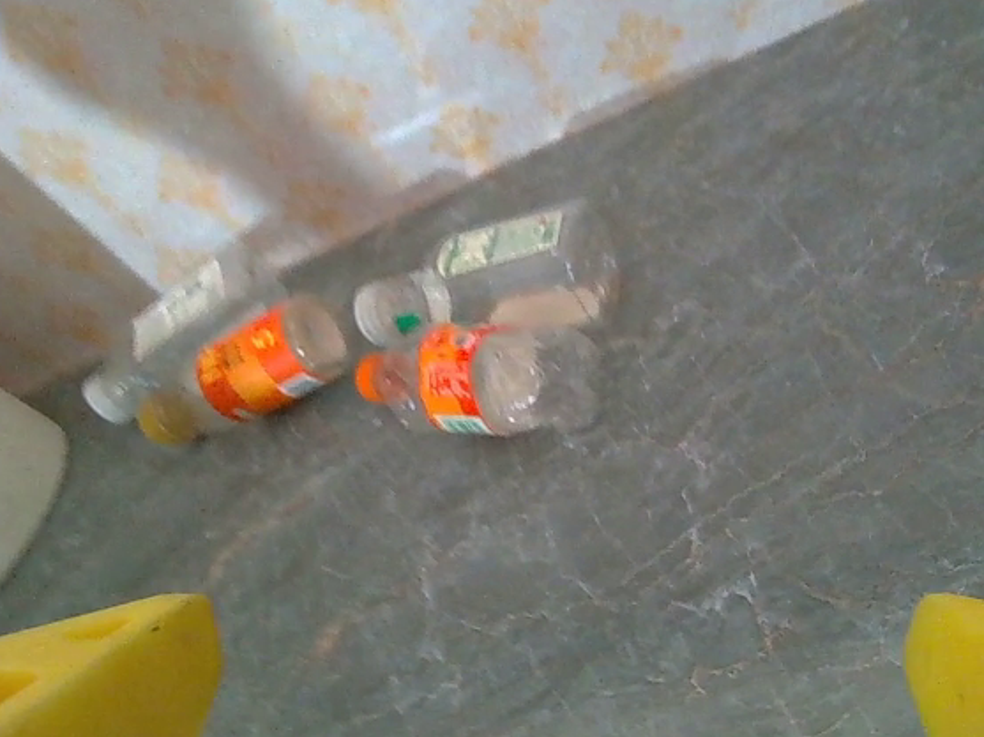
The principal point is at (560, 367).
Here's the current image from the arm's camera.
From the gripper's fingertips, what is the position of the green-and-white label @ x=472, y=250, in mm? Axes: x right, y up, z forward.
(-49, 101, 294)
